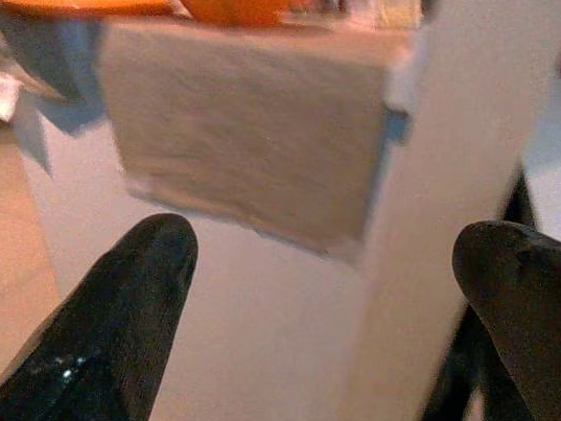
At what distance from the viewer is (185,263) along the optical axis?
0.311ft

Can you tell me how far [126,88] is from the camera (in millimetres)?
406

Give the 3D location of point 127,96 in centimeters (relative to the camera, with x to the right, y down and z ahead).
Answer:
(-14.7, -11.0, 41.1)

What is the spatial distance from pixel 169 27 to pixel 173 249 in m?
0.331

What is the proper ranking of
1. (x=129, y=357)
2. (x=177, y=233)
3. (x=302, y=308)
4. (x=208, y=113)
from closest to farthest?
(x=129, y=357)
(x=177, y=233)
(x=208, y=113)
(x=302, y=308)

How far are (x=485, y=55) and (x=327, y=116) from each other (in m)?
0.121

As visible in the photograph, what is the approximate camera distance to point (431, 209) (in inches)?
13.49

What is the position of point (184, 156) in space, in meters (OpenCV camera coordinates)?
(-0.095, -0.054, 0.424)

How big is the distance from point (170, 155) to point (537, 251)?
393 millimetres

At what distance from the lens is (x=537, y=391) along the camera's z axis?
0.246 ft

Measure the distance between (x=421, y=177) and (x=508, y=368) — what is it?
0.263 m

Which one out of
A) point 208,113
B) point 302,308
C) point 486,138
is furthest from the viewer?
point 302,308

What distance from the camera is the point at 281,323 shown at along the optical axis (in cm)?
50.1

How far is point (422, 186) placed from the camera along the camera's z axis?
1.101 feet

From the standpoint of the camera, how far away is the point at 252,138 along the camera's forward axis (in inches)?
15.00

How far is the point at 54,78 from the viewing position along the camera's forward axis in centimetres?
45.1

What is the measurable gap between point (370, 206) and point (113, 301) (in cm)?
31.8

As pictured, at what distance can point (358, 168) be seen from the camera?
35.3cm

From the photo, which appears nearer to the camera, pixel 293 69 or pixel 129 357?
pixel 129 357

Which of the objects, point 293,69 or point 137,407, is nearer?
point 137,407

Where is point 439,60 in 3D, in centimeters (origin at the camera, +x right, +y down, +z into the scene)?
(10.8, -10.3, 28.3)

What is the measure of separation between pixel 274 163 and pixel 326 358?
0.252 meters

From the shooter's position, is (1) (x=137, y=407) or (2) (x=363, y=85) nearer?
(1) (x=137, y=407)
